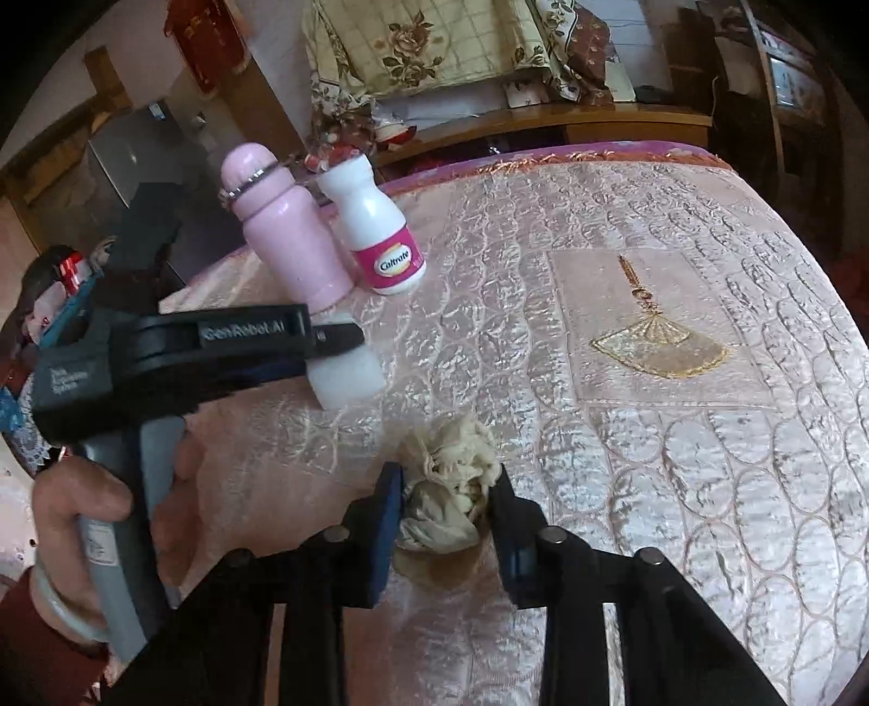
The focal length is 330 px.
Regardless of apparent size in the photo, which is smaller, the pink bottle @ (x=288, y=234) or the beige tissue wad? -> The beige tissue wad
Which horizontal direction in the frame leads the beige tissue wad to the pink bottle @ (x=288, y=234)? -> Left
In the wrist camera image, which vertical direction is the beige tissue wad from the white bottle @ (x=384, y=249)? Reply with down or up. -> Down
